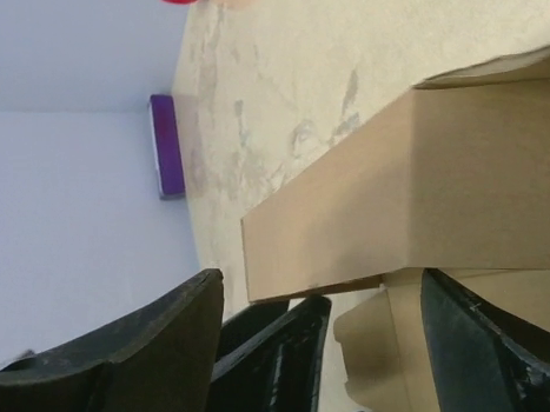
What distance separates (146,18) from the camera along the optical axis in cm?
72.2

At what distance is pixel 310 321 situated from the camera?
251 mm

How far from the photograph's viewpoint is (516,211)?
0.330 feet

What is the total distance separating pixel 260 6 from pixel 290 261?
338 millimetres

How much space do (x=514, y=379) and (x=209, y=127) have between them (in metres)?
0.628

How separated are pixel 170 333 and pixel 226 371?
0.454 feet

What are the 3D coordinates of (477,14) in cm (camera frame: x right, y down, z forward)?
(9.5, -9.0, 21.0)

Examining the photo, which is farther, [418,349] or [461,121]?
[418,349]

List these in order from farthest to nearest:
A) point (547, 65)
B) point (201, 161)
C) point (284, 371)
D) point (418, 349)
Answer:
point (201, 161) → point (418, 349) → point (284, 371) → point (547, 65)

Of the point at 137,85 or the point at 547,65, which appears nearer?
the point at 547,65

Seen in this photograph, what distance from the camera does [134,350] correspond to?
0.279ft

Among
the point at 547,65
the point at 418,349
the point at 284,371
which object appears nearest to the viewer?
the point at 547,65

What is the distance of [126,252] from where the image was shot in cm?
82.8

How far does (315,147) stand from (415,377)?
0.191 meters

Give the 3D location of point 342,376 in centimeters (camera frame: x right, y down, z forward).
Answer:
(5.4, 13.8, 36.7)

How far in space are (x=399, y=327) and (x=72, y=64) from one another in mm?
704

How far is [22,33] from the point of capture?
703mm

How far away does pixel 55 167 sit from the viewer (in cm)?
84.6

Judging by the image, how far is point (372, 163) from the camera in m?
0.130

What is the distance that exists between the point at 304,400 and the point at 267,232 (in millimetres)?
92

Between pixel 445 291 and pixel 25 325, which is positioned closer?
pixel 445 291

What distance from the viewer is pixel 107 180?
867mm

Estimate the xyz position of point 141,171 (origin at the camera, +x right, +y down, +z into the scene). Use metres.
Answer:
(-0.245, -0.064, 0.894)
